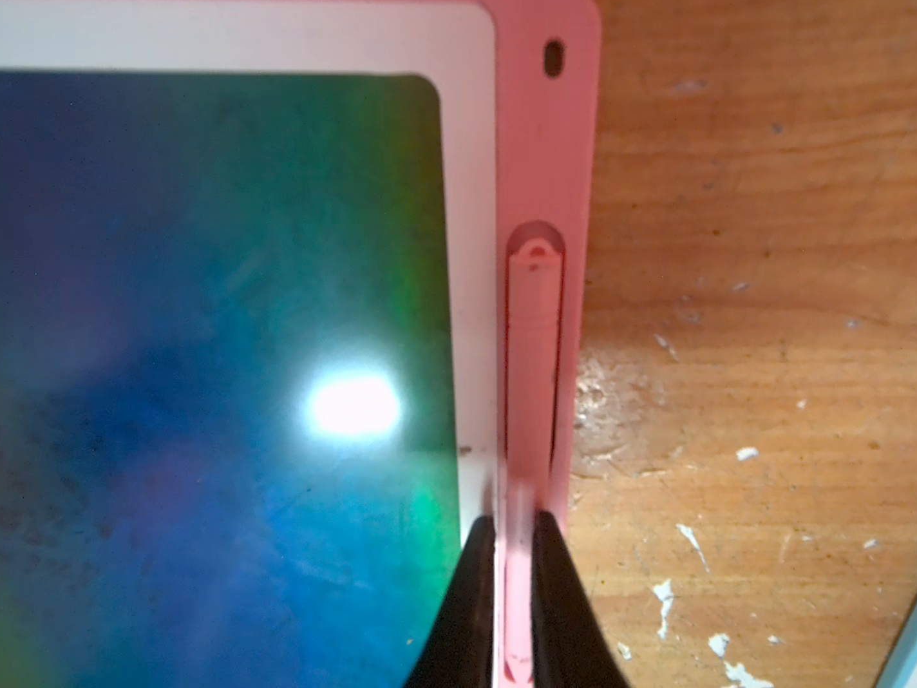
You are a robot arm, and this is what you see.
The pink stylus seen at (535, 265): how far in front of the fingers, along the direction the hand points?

0.8 cm.

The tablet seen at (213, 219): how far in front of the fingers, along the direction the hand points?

0.9 cm.

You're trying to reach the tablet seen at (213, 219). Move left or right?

Left.

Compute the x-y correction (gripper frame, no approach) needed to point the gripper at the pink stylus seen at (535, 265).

Right 0.2 cm, up 5.8 cm.

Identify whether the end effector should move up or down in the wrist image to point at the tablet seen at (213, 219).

Up.

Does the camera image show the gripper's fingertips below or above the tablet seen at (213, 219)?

Below.

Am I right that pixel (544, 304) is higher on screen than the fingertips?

Yes.

